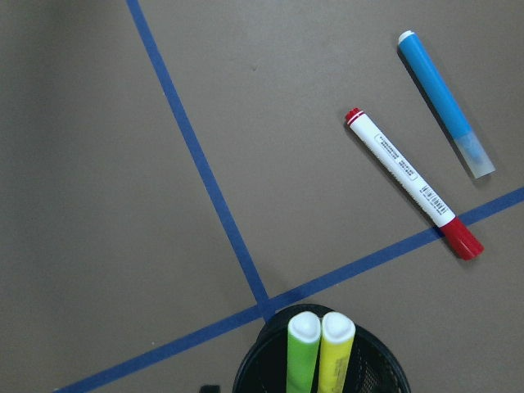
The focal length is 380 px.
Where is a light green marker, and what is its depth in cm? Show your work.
Position in the image: (304, 329)
Opposite edges: (288, 351), (317, 352)
Span in pixels = √((317 - 288)² + (352 - 351)²) = 29 px
True span ≈ 1.4 cm
Distance = focal length · true span / span in pixels = 380 · 1.4 / 29 = 18.3 cm
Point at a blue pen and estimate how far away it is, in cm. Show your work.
Position in the image: (477, 160)
Opposite edges: (403, 32), (485, 174)
Span in pixels = √((485 - 403)² + (174 - 32)²) = 164 px
True span ≈ 13.0 cm
Distance = focal length · true span / span in pixels = 380 · 13.0 / 164 = 30.1 cm
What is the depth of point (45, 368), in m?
0.281
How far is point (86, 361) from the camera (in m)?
0.280
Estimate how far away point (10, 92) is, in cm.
32.3
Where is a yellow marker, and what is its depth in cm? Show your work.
Position in the image: (337, 327)
Opposite edges: (320, 351), (350, 354)
Span in pixels = √((350 - 320)² + (354 - 351)²) = 30 px
True span ≈ 1.4 cm
Distance = focal length · true span / span in pixels = 380 · 1.4 / 30 = 17.7 cm
